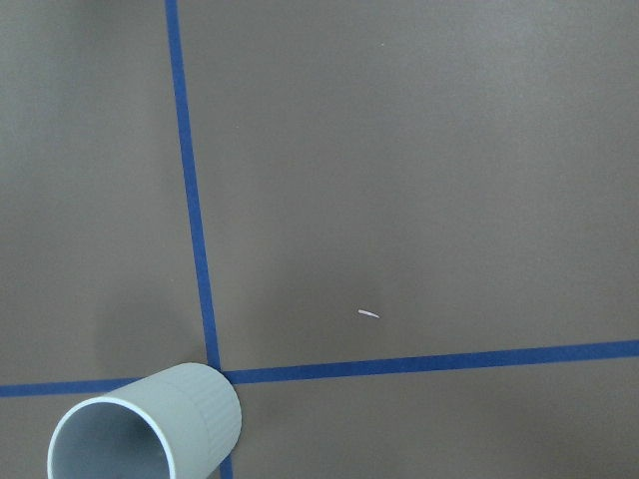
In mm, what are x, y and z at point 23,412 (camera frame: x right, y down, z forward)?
(-246, 145, 380)

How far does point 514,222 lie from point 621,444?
14.9 centimetres

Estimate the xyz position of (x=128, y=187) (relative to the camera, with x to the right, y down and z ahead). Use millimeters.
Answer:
(-150, -40, 361)

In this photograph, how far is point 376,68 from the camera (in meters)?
0.318

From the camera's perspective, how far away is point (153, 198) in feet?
1.167

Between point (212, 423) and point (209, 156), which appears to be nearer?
point (212, 423)

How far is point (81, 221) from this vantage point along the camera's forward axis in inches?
14.59

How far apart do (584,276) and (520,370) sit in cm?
7.1

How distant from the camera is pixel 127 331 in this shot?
359mm

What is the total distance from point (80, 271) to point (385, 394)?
25.6 centimetres

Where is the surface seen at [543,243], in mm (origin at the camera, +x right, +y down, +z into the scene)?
(140, 4, 290)

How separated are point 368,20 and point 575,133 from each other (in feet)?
0.509

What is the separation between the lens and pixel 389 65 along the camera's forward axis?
1.035 feet

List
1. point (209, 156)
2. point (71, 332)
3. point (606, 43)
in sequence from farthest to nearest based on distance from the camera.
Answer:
point (71, 332), point (209, 156), point (606, 43)

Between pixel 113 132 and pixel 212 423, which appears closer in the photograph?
pixel 212 423

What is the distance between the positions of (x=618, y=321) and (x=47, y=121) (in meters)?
0.444

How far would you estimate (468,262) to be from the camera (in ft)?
0.987

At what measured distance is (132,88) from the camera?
0.362m

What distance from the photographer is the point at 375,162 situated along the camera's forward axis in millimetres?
316

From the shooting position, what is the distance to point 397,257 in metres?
0.312

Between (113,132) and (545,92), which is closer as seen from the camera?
(545,92)

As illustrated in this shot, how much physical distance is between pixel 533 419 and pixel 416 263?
121 mm

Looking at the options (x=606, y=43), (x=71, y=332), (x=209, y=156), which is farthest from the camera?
(x=71, y=332)
